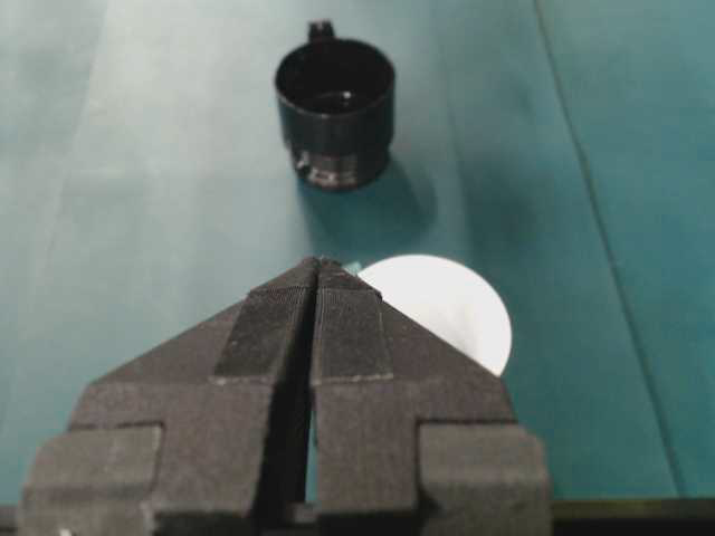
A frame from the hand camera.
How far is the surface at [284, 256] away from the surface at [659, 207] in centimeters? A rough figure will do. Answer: Approximately 23 cm.
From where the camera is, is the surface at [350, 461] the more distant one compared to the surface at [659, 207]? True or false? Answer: false
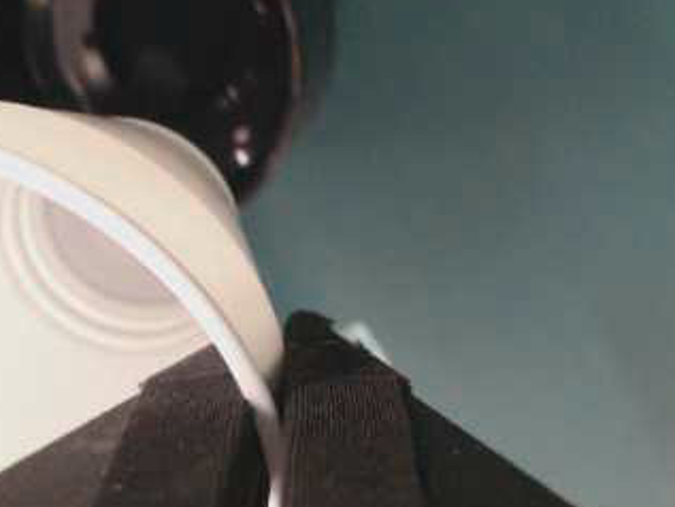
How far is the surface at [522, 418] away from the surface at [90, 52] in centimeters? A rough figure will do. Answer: Approximately 14 cm.
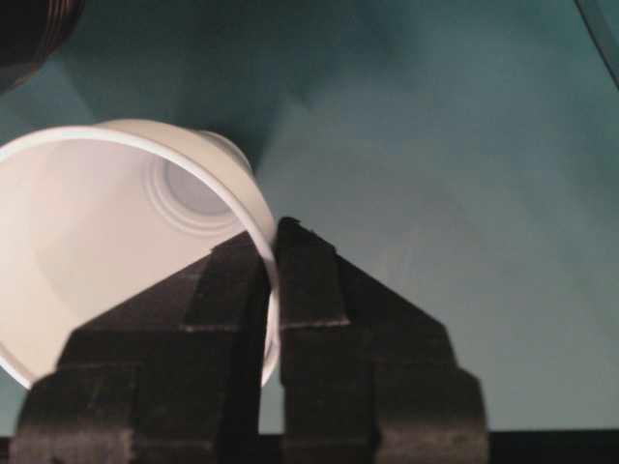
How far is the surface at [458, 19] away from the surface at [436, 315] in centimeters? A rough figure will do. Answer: Approximately 10 cm.
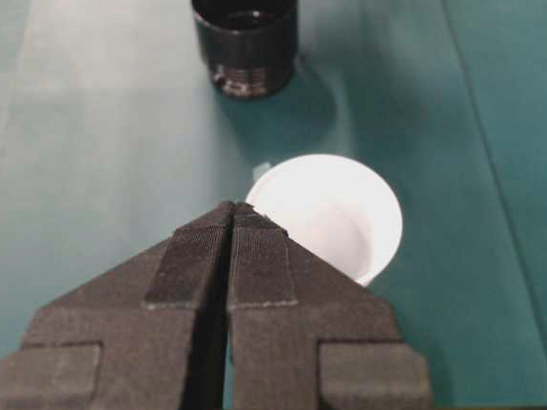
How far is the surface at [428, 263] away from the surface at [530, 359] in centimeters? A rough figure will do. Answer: Approximately 8 cm.
